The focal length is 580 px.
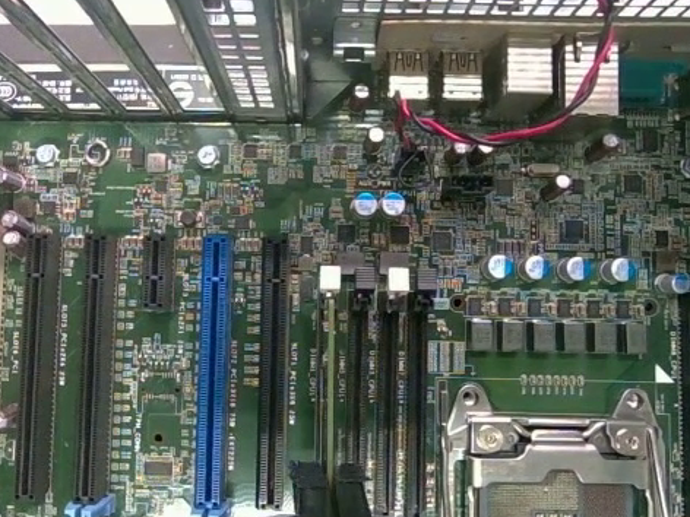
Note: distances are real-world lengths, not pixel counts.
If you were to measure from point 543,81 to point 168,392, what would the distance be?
160 millimetres

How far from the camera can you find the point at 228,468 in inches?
7.66

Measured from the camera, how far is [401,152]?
0.199 meters

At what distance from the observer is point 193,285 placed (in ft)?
0.656

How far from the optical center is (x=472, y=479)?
19.2cm

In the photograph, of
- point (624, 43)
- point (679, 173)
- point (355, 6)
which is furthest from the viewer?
point (679, 173)

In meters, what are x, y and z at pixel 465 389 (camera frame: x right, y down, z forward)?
(0.041, 0.045, 0.201)

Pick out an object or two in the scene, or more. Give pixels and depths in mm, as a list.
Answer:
- CPU socket [559,482]: 197 mm

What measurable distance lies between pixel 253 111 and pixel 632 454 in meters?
0.171

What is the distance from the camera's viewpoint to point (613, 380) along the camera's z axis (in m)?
0.204

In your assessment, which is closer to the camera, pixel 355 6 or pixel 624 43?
pixel 355 6

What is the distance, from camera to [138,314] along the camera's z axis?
19.8 centimetres

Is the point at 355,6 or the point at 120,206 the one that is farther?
the point at 120,206

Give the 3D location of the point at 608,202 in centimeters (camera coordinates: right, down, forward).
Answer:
(9.3, -2.0, 21.0)

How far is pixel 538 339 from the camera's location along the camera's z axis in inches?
7.86

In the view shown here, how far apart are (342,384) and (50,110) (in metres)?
0.141

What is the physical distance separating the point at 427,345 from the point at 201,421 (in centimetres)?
8.2

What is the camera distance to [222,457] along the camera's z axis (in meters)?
0.191
